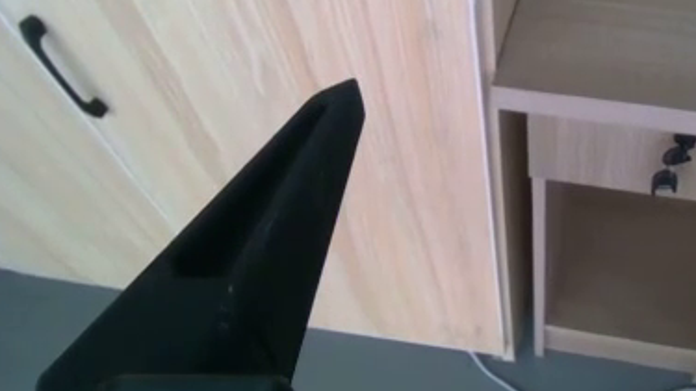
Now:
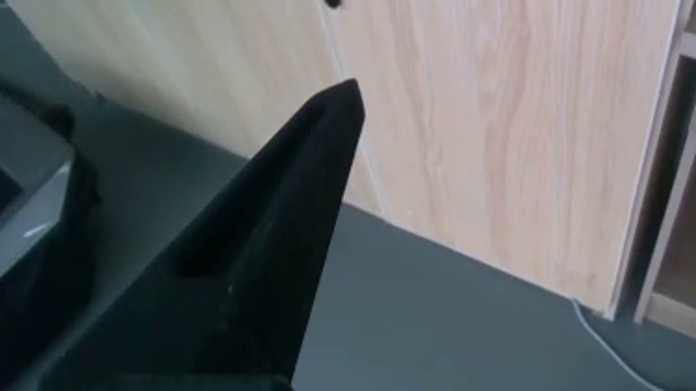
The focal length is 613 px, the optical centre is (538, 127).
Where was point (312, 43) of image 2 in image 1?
[92, 152]
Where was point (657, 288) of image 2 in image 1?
[549, 321]
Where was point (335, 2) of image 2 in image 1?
[99, 110]
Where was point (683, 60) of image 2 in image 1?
[502, 113]
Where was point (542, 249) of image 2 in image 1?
[419, 312]
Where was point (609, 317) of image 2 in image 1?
[509, 358]
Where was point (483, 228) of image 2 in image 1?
[352, 304]
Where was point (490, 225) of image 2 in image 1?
[358, 300]
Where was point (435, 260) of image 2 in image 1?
[312, 343]
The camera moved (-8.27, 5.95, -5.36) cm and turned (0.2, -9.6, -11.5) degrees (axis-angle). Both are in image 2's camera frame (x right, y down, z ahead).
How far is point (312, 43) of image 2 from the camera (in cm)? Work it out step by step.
Match in image 1: (92, 152)
Lens distortion: small
Without the rotation = (92, 152) rotated by (-0.2, 9.6, 11.5) degrees = (236, 80)
Disparity in x = 236 - 312 = -76 px
Pixels from centre = 236 - 538 = -302 px
Depth = (focal length · move right - pixels from centre · move ahead) / disparity = (613 · (-8.27) - (-302) · (-5.36)) / (-76) = (-5069.51 - 1618.72) / (-76) = -6688.23 / (-76) = 88.0 cm
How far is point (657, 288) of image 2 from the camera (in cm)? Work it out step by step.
Match in image 1: (549, 321)
Lens distortion: small
Without the rotation = (549, 321) rotated by (-0.2, 9.6, 11.5) degrees = (612, 334)
Disparity in y = 334 - 288 = 46 px
Pixels from centre = 334 - 127 = 207 px
Depth = (focal length · move down - pixels from centre · move ahead) / disparity = (613 · 5.95 - 207 · (-5.36)) / 46 = (3647.35 - (-1109.52)) / 46 = 4756.87 / 46 = 103.4 cm
